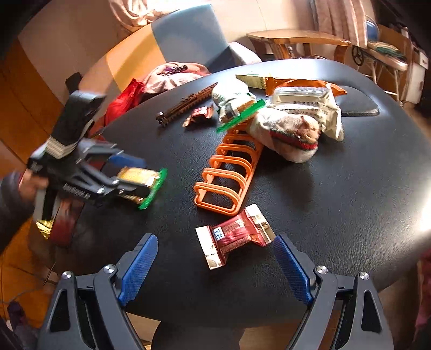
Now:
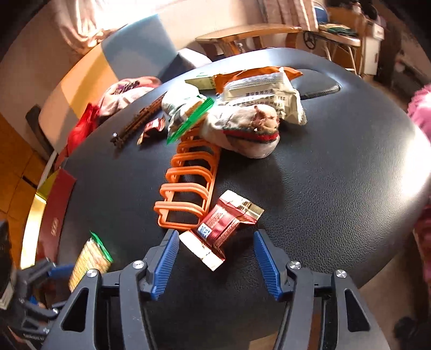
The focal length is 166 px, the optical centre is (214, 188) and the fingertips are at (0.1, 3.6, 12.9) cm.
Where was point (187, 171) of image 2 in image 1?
[230, 160]
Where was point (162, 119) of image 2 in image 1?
[210, 108]
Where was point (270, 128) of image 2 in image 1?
[311, 138]
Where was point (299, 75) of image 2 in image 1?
[343, 93]
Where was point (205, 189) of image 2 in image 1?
[244, 179]
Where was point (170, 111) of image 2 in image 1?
[220, 102]
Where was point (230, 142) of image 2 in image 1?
[274, 143]
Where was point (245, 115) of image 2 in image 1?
[292, 122]
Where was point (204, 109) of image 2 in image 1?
[255, 109]
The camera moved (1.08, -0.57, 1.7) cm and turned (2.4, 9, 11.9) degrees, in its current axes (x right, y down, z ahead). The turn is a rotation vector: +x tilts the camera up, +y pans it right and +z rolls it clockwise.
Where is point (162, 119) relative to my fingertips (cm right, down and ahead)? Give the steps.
Same point in image 1: (210, 108)
Lens distortion: too large to triangulate
Depth ≈ 25.2 cm
Right of the camera ≈ -8.8 cm
Down from the camera ≈ -11.7 cm
Offset = (right, down, depth) - fingertips = (-8.8, -11.7, 25.2) - (0.1, 3.6, 12.9) = (-8.9, -15.3, 12.3) cm
Would the fingertips close on that exact spot? no
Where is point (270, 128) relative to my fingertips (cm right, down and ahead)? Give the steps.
Same point in image 1: (311, 138)
Lens distortion: too large to triangulate
Depth ≈ 11.9 cm
Right of the camera ≈ 4.4 cm
Down from the camera ≈ -4.8 cm
Offset = (right, down, depth) - fingertips = (4.4, -4.8, 11.9) - (0.1, 3.6, 12.9) = (4.3, -8.4, -1.0) cm
Would the fingertips close on that exact spot? no
